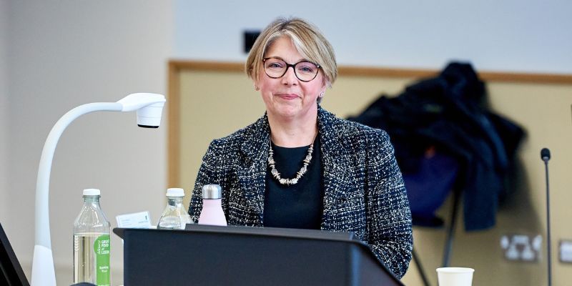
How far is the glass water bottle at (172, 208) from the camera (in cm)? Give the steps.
Endpoints: (174, 187), (174, 229)
Real size: about 8.3 cm
Size in the image = 229 - 187 = 42 px
Focal length: about 2990 px
Depth = focal length * real size / size in the image = 2990 * 8.3 / 42 = 590.9 cm
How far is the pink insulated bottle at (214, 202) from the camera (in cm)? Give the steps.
Endpoints: (212, 184), (212, 225)
Real size: about 8.1 cm
Size in the image = 225 - 184 = 41 px
Depth = focal length * real size / size in the image = 2990 * 8.1 / 41 = 590.7 cm
